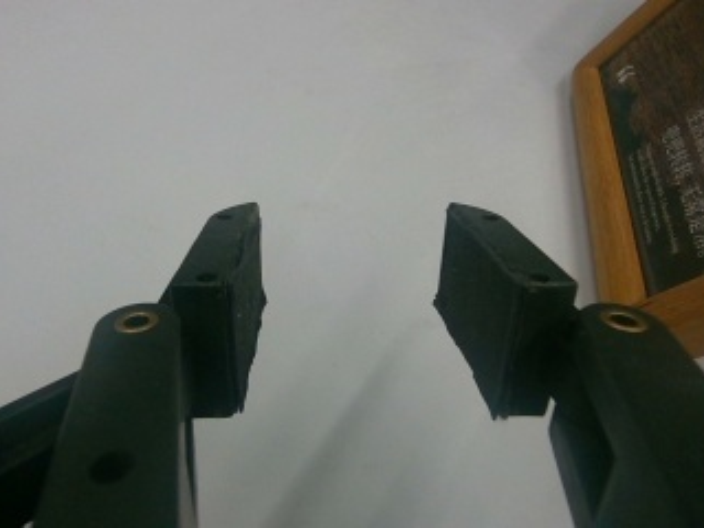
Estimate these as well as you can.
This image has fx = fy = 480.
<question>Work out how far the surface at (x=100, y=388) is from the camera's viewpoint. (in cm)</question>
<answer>6.1 cm</answer>
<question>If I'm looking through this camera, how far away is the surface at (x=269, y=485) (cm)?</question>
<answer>12.9 cm</answer>
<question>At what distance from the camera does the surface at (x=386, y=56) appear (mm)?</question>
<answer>276 mm</answer>
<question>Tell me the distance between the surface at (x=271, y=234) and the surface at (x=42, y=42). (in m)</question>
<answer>0.200 m</answer>
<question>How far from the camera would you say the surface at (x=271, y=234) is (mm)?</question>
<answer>185 mm</answer>
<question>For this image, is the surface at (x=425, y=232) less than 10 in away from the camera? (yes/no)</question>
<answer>yes</answer>
